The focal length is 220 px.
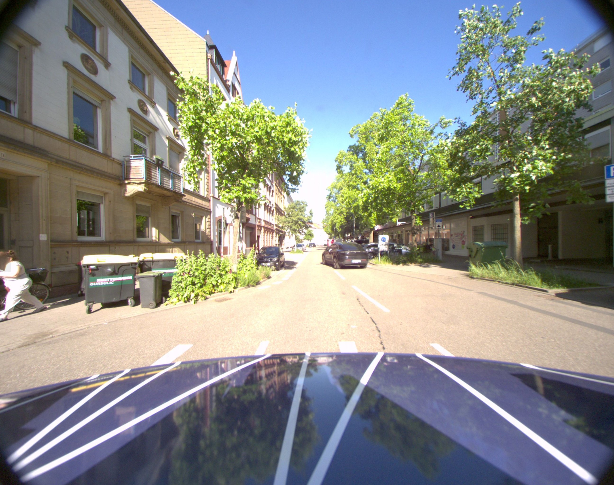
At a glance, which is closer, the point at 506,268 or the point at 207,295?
the point at 207,295

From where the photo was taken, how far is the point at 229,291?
23.9ft

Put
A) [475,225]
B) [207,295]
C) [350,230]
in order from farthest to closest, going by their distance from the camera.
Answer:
1. [350,230]
2. [475,225]
3. [207,295]

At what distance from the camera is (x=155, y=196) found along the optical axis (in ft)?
33.7

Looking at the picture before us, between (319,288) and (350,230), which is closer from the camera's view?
(319,288)

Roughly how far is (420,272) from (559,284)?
5.16 meters

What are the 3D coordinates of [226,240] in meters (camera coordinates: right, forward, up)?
(-7.29, 19.26, 0.44)

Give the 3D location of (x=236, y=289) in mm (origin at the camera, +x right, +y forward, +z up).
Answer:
(-2550, 7685, -1599)

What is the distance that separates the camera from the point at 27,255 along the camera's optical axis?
19.7 ft

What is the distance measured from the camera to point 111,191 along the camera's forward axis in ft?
27.1

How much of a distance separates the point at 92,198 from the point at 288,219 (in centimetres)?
2422

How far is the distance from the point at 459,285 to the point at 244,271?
28.3 ft

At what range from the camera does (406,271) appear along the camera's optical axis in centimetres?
1274

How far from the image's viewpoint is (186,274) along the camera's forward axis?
6.30m

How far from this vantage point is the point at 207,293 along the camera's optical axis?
6.59 meters

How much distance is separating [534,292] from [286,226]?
88.4 ft

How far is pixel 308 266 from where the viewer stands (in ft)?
52.7

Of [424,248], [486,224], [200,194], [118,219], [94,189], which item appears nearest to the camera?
[94,189]

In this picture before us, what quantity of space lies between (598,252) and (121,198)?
27.0m

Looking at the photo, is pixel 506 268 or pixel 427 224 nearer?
pixel 506 268

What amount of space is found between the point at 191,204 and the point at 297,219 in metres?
18.2

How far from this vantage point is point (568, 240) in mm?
14103

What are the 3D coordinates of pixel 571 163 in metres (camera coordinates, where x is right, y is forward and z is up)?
(9.15, 7.50, 2.83)
